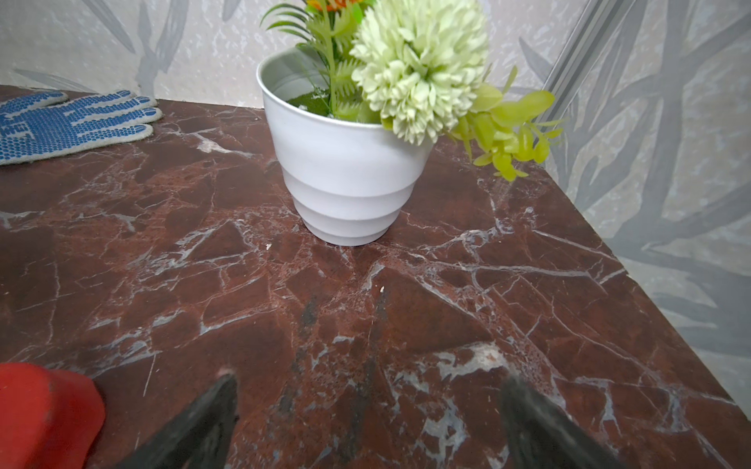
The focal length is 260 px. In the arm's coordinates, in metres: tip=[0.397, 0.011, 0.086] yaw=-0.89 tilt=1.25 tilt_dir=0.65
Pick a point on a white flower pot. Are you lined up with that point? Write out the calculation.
White flower pot: at (345, 178)
Where the gripper would land, going straight down: (353, 434)
Error right in the image ≈ -0.016 m
Error up in the image ≈ 0.109 m
Image right, in the arm's axes = (cos(yaw), sin(yaw)) = (cos(-0.89), sin(-0.89)) = (0.629, -0.777)
Image up, in the arm's axes = (-sin(yaw), cos(yaw)) = (0.777, 0.629)
Move = error right · image right + error up · image up = -0.016 · (0.629, -0.777) + 0.109 · (0.777, 0.629) = (0.075, 0.081) m
New position = tip + move = (0.397, 0.011) + (0.075, 0.081) = (0.472, 0.092) m
Distance to move = √(0.075² + 0.081²) = 0.110 m
Lined up (within 0.02 m)? 0.110 ≥ 0.02, so no
